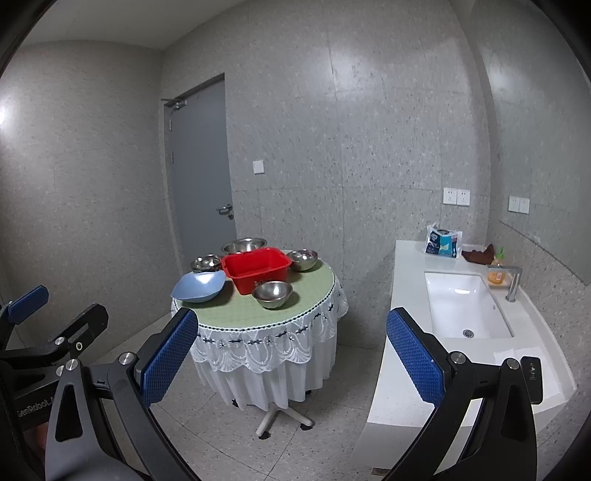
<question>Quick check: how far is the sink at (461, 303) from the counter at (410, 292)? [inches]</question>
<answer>11.9 inches</answer>
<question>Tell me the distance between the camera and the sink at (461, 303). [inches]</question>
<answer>29.9 inches</answer>
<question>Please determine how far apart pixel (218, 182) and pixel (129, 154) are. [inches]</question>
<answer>37.1 inches</answer>
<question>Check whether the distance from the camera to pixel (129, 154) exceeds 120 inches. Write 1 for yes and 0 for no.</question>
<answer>0</answer>
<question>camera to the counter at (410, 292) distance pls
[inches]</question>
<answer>29.5 inches</answer>
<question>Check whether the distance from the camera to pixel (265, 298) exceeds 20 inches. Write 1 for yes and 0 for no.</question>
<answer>1</answer>
